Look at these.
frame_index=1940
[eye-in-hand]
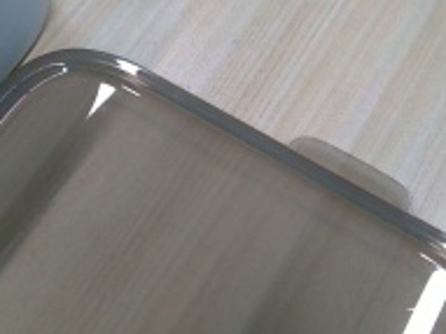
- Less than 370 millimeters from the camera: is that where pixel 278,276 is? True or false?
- True
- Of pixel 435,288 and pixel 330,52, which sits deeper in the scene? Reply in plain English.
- My answer is pixel 330,52.
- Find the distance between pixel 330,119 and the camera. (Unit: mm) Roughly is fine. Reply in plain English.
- Roughly 180 millimeters.
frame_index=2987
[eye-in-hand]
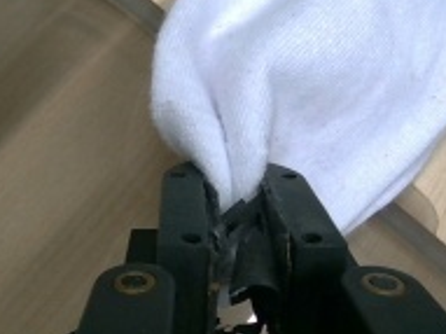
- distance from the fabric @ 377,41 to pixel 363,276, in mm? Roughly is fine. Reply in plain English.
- Looks like 72 millimeters.
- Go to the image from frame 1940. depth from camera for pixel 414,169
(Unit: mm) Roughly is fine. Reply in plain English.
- Looks like 174 millimeters.
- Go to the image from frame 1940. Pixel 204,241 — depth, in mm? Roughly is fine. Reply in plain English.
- Around 162 millimeters.
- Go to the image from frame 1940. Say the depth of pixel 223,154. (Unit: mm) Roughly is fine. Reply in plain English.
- It's 173 millimeters away.
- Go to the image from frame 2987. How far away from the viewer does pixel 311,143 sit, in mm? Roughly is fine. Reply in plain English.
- 118 millimeters or so.
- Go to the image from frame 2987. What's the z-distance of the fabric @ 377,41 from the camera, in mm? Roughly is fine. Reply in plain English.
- Looks like 125 millimeters.
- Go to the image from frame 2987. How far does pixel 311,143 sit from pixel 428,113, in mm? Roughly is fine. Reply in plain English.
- About 36 millimeters.
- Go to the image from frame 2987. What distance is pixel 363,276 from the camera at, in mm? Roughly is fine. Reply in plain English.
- It's 72 millimeters away.
